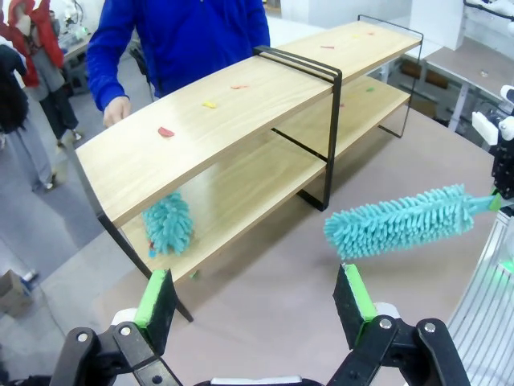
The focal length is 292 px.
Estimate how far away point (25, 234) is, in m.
1.74
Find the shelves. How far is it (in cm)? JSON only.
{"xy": [242, 105], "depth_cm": 43.1}
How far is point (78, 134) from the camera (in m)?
2.46
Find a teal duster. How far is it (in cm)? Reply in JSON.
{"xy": [167, 224], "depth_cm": 45.3}
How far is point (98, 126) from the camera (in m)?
2.55
